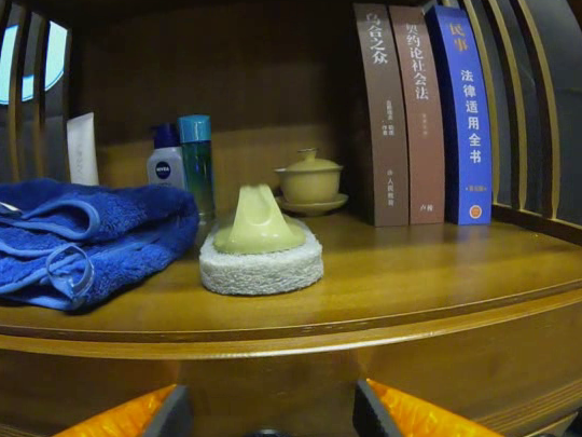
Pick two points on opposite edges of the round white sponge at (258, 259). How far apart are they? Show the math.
True span: about 6.6 cm
Endpoints: (199, 262), (320, 256)
Span in the image = sqrt((320 - 199)^2 + (262 - 256)^2) = 121 px
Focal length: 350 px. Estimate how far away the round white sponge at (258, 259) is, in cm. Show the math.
Distance from the camera = focal length * true span / span in the image = 350 * 6.6 / 121 = 19.1 cm
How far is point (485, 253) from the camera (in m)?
0.224
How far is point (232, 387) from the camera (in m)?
0.134
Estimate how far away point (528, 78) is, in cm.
24.9
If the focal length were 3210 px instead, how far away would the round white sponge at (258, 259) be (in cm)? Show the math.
Distance from the camera = focal length * true span / span in the image = 3210 * 6.6 / 121 = 175.1 cm
